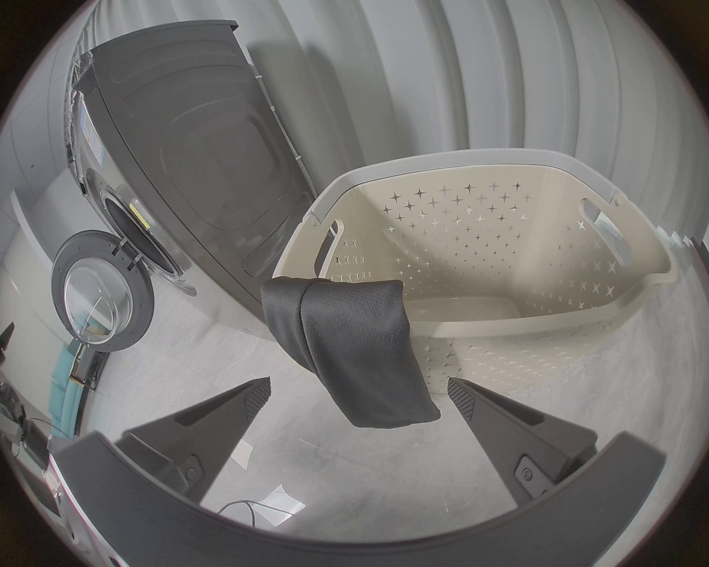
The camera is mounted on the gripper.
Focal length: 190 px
> the depth at the basket located at (473, 159)?
0.227 m.
> i need the depth for the surface at (409, 432)
0.313 m.
> Could you estimate how far the surface at (256, 196) is from the camera?
0.369 m.
> Could you estimate how far the cloth located at (355, 347) is from the camera?
0.113 m.
> Tell me how far into the scene the surface at (523, 288) sits, measured from the camera.
0.335 m.
> Where along the depth axis is the surface at (374, 325), counting from the camera?
0.103 m.
